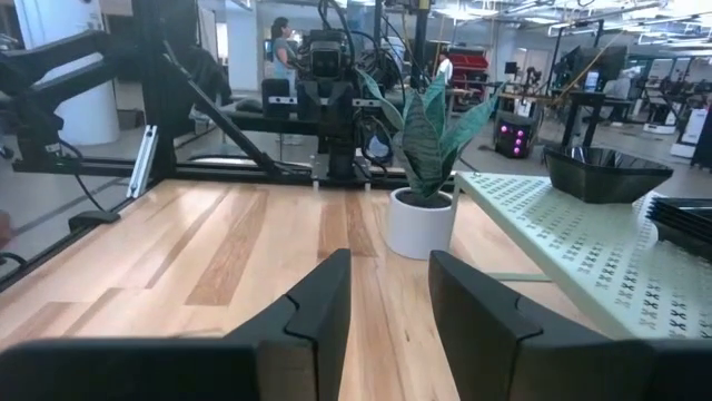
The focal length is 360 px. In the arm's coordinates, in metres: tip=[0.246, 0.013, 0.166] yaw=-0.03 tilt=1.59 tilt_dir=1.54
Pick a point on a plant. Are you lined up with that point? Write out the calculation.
Plant: at (426, 144)
Where the gripper would land if lowered vertically: below the image
Error right in the image: about 0.075 m
Error up in the image: about 0.340 m
Image right, in the arm's axes = (cos(yaw), sin(yaw)) = (cos(-0.03), sin(-0.03)) = (1.000, -0.030)
Image up, in the arm's axes = (-sin(yaw), cos(yaw)) = (0.030, 1.000)
Move = error right * image right + error up * image up = 0.075 * (1.000, -0.030) + 0.340 * (0.030, 1.000) = (0.085, 0.338) m
Target = tip + move = (0.246, 0.013) + (0.085, 0.338) = (0.331, 0.351) m
Length of the move = sqrt(0.085^2 + 0.338^2) = 0.349 m
Lined up (within 0.02 m)? 0.349 >= 0.02, so no
